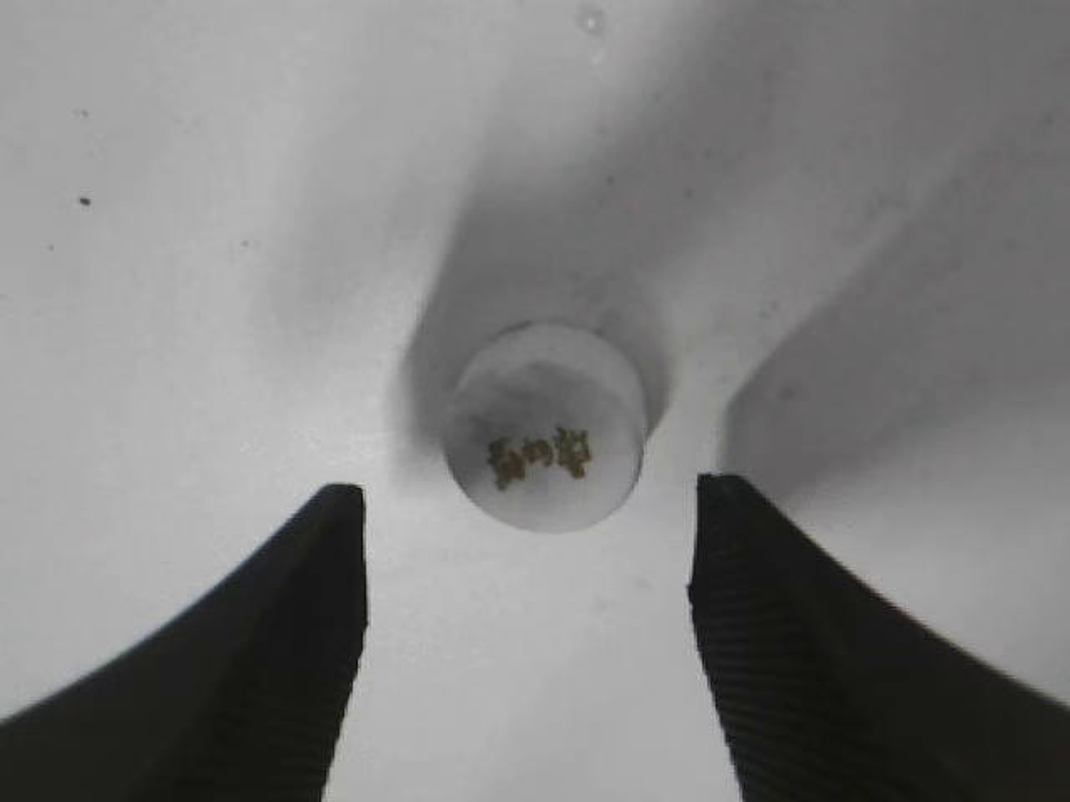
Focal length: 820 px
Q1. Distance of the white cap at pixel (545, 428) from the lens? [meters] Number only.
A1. 0.106

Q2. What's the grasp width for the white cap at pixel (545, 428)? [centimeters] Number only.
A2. 2.7

